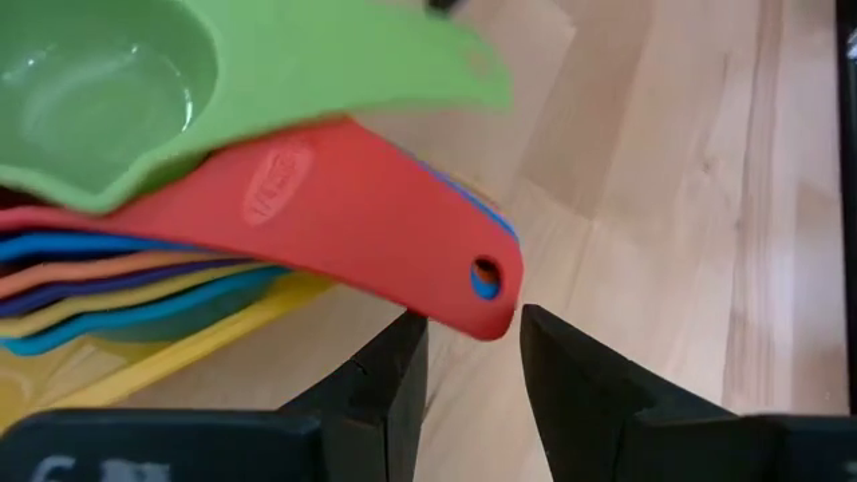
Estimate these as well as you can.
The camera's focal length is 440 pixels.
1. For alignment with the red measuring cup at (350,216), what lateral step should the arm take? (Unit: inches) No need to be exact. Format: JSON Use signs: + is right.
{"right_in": -1}
